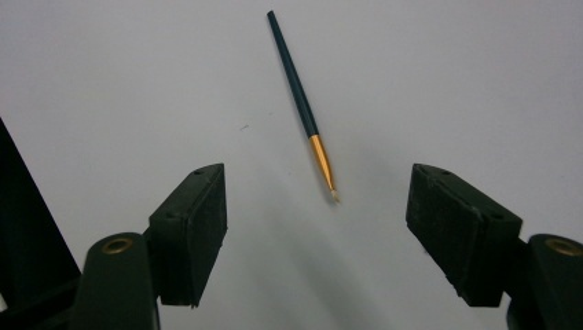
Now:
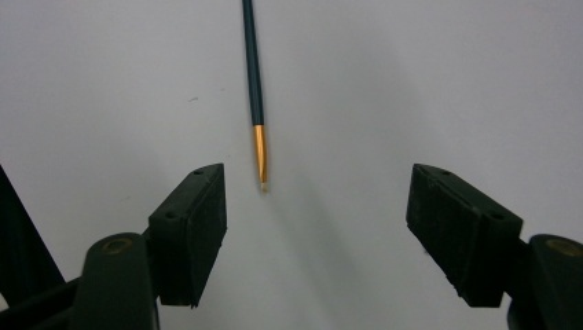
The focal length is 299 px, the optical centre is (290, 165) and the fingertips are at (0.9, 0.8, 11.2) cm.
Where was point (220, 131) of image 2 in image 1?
[276, 150]
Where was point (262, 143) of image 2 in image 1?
[322, 153]
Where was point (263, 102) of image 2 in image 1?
[313, 114]
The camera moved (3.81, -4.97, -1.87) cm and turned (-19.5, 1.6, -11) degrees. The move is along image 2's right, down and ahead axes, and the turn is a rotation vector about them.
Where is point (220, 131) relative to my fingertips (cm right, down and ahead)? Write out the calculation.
In image 1: (276, 150)
Lens distortion: small
Without the rotation = (276, 150) rotated by (19.5, -1.6, 11) degrees = (280, 39)
Parallax in y = 39 - 131 = -92 px
Pixels from centre = 39 - 165 = -126 px
Depth = (focal length · move down - pixels from centre · move ahead) / parallax = (299 · (-4.97) - (-126) · (-1.87)) / (-92) = (-1486.03 - 235.62) / (-92) = -1721.65 / (-92) = 18.7 cm
Right of the camera = (x - centre x) · depth / focal length = (220 - 290) · 18.7 / 299 = -4.4 cm
Down from the camera = (y - centre y) · depth / focal length = (131 - 165) · 18.7 / 299 = -2.1 cm
From the fingertips = (right, down, depth) - fingertips = (-4.4, -2.1, 18.7) - (0.9, 0.8, 11.2) = (-5.3, -2.9, 7.5) cm
Would closing now pinch that exact spot? no
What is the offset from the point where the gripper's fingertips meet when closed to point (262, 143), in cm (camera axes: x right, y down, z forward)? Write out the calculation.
In image 1: (322, 153)
Lens distortion: small
Without the rotation = (322, 153) rotated by (19.5, -1.6, 11) degrees = (328, 53)
Parallax in y = 53 - 143 = -90 px
Pixels from centre = 53 - 165 = -112 px
Depth = (focal length · move down - pixels from centre · move ahead) / parallax = (299 · (-4.97) - (-112) · (-1.87)) / (-90) = (-1486.03 - 209.44) / (-90) = -1695.47 / (-90) = 18.8 cm
Right of the camera = (x - centre x) · depth / focal length = (262 - 290) · 18.8 / 299 = -1.8 cm
Down from the camera = (y - centre y) · depth / focal length = (143 - 165) · 18.8 / 299 = -1.4 cm
From the fingertips = (right, down, depth) - fingertips = (-1.8, -1.4, 18.8) - (0.9, 0.8, 11.2) = (-2.7, -2.2, 7.6) cm
Would closing now pinch that exact spot? no
